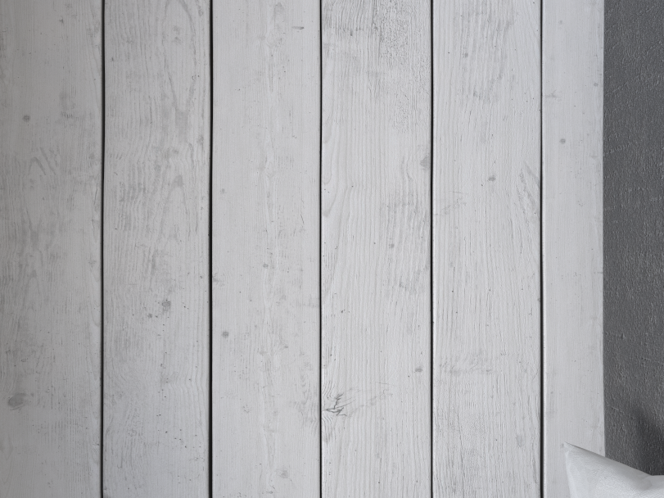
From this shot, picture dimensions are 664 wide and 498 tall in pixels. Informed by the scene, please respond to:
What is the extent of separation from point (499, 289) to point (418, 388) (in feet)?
0.66

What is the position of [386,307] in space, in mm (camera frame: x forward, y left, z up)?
(1144, -86, -92)

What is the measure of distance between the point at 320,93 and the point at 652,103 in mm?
491

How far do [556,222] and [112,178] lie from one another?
703mm

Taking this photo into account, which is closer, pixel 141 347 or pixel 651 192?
pixel 651 192

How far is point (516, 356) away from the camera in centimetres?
115

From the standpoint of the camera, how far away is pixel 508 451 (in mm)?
1147

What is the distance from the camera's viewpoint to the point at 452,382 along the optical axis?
1.15 metres

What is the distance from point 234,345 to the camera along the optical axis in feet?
3.74

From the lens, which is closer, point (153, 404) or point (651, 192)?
point (651, 192)

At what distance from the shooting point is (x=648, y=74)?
956 millimetres

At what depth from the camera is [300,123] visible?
1.14 m

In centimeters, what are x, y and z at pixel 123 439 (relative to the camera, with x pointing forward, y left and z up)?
(114, 33, -30)

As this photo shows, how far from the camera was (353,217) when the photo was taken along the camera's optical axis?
114 cm

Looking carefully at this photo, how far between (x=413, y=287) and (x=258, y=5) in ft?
1.67

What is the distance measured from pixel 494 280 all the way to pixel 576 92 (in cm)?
32

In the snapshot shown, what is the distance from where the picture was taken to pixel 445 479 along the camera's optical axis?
115cm

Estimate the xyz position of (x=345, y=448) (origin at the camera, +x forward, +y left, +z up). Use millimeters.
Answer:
(1144, -22, -314)

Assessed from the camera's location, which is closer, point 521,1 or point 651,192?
point 651,192

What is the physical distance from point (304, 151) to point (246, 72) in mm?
154

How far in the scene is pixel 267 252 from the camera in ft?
3.74
